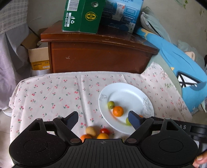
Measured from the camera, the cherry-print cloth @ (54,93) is 28.8 centimeters away.
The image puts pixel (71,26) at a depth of 23.4 centimeters.
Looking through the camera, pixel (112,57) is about 37.2 centimeters away.
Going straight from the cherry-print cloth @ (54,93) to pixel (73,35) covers 19.5 centimeters.
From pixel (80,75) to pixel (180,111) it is 42.6 centimeters.
